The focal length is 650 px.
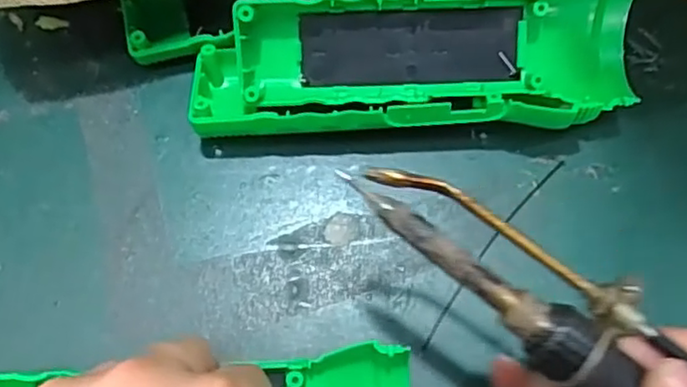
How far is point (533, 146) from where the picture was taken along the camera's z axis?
0.286 metres

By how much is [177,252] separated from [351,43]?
0.114 metres

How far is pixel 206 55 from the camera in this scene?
28.0 cm

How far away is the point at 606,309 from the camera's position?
181 mm

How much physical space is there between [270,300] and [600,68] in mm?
173

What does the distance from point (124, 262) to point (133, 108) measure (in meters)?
0.070

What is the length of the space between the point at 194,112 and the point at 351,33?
0.073 meters

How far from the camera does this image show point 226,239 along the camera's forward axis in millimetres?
273

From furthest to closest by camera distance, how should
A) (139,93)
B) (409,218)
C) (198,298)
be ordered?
(139,93)
(198,298)
(409,218)

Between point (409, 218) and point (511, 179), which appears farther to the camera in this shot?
point (511, 179)

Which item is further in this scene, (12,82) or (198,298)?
(12,82)

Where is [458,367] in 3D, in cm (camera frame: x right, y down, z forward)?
(4.6, 6.9, 25.6)

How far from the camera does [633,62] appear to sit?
0.984 feet

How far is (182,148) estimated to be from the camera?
28.4cm

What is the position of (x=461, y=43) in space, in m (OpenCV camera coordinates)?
(0.050, -0.064, 0.276)

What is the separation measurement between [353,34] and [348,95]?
0.025 meters

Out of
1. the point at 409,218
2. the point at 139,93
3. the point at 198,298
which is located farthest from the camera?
the point at 139,93

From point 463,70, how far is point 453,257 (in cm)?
12.4

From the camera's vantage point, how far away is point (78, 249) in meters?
0.271

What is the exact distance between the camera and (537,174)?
282 millimetres

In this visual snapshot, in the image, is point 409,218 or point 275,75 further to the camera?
point 275,75

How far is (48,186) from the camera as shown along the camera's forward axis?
10.99 inches

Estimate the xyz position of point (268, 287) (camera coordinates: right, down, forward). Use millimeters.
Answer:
(-31, 39, 266)
